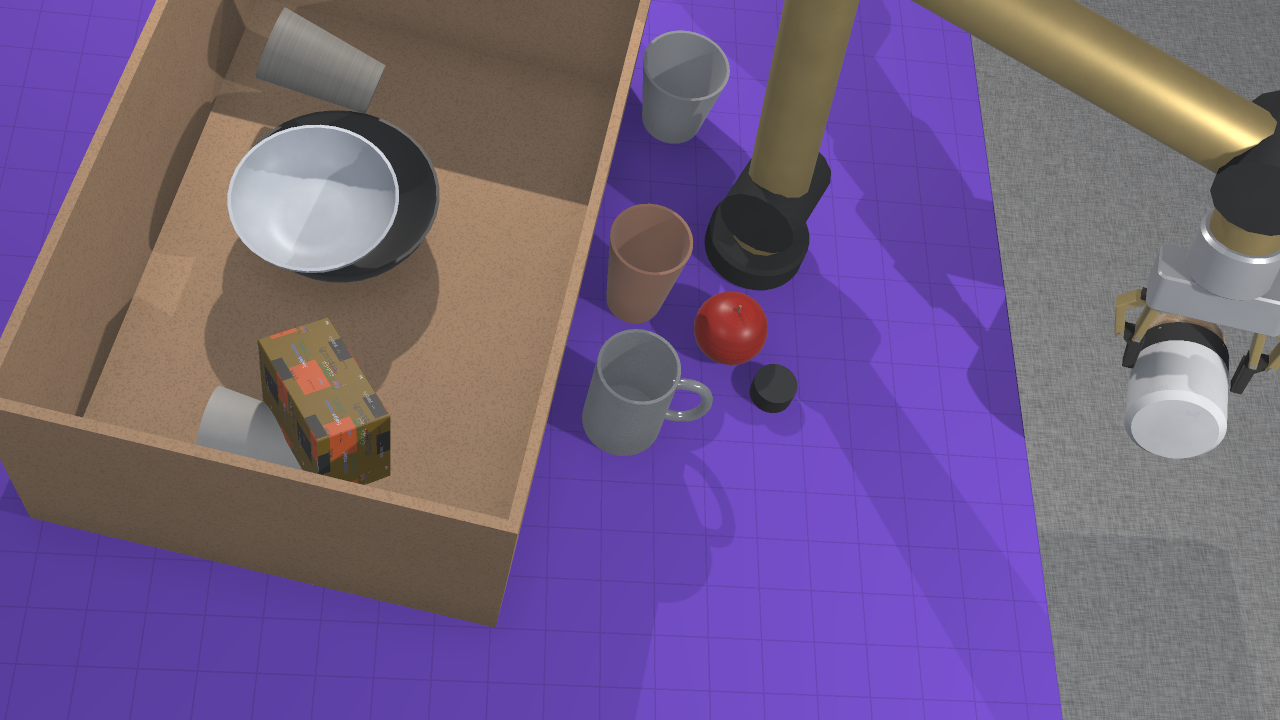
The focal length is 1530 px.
Taking 1 metre as the threshold, is the cup at (318,64) beyond it from the camera?
=> Yes.
What's the depth to the box at (325,404)? Answer in a sentence.
=> The box at (325,404) lies at roughly 1.21 metres from the camera.
How far away does the cylinder at (773,388) sit from the point where this was shot? Answer in a sentence.
=> By my estimate, the cylinder at (773,388) is 1.42 metres from the camera.
